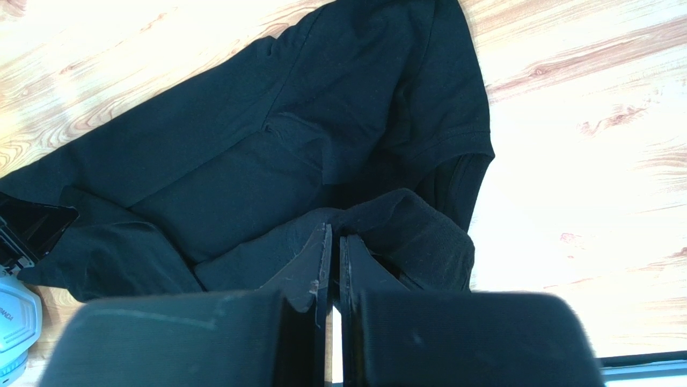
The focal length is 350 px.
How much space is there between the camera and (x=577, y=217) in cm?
29.2

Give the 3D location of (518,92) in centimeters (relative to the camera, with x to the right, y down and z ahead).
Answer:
(15.0, -8.4, 28.9)

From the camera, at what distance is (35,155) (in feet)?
1.506

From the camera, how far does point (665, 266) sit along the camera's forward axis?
0.281 m

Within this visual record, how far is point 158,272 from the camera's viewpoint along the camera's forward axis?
1.387 feet

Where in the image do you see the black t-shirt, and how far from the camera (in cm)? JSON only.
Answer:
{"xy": [266, 161], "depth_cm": 36.2}

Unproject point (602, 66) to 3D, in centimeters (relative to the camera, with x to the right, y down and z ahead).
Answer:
(20.7, -9.9, 26.9)

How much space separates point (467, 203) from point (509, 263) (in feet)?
0.226

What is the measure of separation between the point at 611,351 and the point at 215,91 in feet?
1.468

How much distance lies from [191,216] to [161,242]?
0.052m

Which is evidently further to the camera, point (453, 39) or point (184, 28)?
point (184, 28)

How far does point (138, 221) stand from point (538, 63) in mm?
447

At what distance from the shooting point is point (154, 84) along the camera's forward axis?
38.7 cm

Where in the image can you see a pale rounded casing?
(15,318)

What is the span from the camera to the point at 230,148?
0.371 meters

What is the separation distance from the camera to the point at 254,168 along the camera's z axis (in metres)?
0.368

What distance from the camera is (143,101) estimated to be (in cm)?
39.6

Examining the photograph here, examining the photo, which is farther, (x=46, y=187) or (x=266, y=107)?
(x=46, y=187)

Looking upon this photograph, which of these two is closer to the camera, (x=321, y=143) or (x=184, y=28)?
(x=321, y=143)
